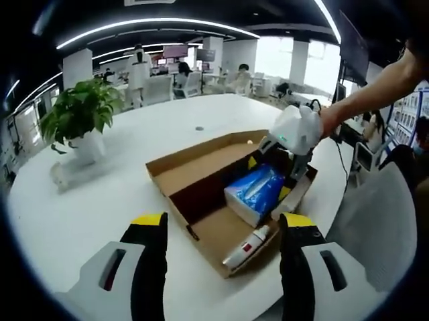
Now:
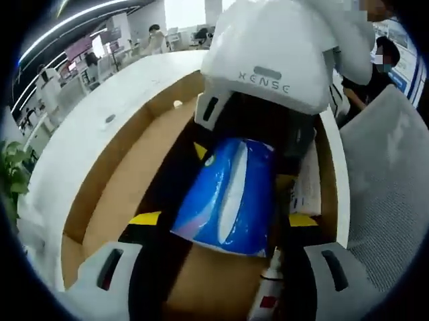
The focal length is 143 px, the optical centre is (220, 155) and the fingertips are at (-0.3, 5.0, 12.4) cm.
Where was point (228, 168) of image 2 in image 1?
[260, 176]
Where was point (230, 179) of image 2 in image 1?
[260, 182]
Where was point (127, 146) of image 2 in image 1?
[213, 149]
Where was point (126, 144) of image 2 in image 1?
[212, 148]
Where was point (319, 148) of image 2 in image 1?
[310, 182]
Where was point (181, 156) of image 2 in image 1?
[240, 165]
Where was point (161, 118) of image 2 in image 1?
[237, 145]
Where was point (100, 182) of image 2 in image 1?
[189, 157]
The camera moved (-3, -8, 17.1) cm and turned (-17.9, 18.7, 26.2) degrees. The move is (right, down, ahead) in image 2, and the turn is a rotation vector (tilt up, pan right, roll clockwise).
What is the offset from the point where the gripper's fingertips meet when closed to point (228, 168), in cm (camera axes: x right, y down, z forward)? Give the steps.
Same point in image 1: (260, 176)
Lens distortion: small
Corrected for the turn = (260, 176) rotated by (17.9, -18.7, -26.2) degrees = (209, 123)
Disparity in y = 123 − 168 = -45 px
Pixels from centre = 123 − 155 = -32 px
Depth = (focal length × move down − pixels from centre × move ahead) / disparity = (143 × (-8) − (-32) × 17.1) / (-45) = (-1144 − (-547.2)) / (-45) = -596.8 / (-45) = 13.3 cm
Right of the camera = (x − centre x) × depth / focal length = (228 − 220) × 13.3 / 143 = 0.7 cm
Down from the camera = (y − centre y) × depth / focal length = (168 − 155) × 13.3 / 143 = 1.2 cm
Offset = (right, down, depth) − fingertips = (0.7, 1.2, 13.3) − (-0.3, 5.0, 12.4) = (1.0, -3.8, 0.9) cm
If I closed now, would that point be between the fingertips? no
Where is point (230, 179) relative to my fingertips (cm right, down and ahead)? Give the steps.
Same point in image 1: (260, 182)
Lens distortion: small
Corrected for the turn = (260, 182) rotated by (17.9, -18.7, -26.2) degrees = (211, 129)
Disparity in y = 129 − 179 = -50 px
Pixels from centre = 129 − 155 = -26 px
Depth = (focal length × move down − pixels from centre × move ahead) / disparity = (143 × (-8) − (-26) × 17.1) / (-50) = (-1144 − (-444.6)) / (-50) = -699.4 / (-50) = 14.0 cm
Right of the camera = (x − centre x) × depth / focal length = (230 − 220) × 14.0 / 143 = 1.0 cm
Down from the camera = (y − centre y) × depth / focal length = (179 − 155) × 14.0 / 143 = 2.3 cm
Offset = (right, down, depth) − fingertips = (1.0, 2.3, 14.0) − (-0.3, 5.0, 12.4) = (1.3, -2.7, 1.6) cm
If I closed now, would that point be between the fingertips? no
